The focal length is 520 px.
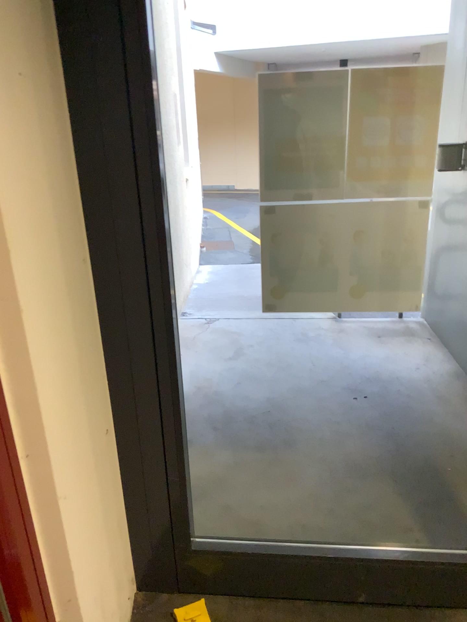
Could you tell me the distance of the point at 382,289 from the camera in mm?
1381

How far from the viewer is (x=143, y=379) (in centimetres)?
146

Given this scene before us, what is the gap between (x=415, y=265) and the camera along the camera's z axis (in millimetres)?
1349

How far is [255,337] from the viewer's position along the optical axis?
12.0 ft

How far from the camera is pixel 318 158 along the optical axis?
50.3 inches

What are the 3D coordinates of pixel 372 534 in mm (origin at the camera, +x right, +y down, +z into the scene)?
(539, 890, 1992)

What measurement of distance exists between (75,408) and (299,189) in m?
0.76

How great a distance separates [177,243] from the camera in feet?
11.5

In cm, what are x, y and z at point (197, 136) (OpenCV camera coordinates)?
(-24, -115, 354)

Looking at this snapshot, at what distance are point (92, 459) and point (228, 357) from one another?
2.10 m

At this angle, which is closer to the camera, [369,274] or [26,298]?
[26,298]

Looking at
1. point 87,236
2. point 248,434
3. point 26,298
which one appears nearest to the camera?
point 26,298

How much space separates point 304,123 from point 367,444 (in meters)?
1.73

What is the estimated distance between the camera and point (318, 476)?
228cm

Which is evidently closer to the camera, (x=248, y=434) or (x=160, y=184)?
(x=160, y=184)

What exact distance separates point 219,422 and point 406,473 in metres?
0.96

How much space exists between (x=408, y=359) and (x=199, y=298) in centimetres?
154

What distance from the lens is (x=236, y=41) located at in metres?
3.13

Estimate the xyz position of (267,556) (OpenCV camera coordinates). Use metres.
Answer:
(0.11, 0.81, 1.66)

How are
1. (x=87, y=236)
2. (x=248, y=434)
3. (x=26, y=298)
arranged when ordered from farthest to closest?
(x=248, y=434)
(x=87, y=236)
(x=26, y=298)

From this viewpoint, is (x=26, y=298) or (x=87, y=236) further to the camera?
(x=87, y=236)

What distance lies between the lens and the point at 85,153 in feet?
4.13

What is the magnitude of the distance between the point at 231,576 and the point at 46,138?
1434mm
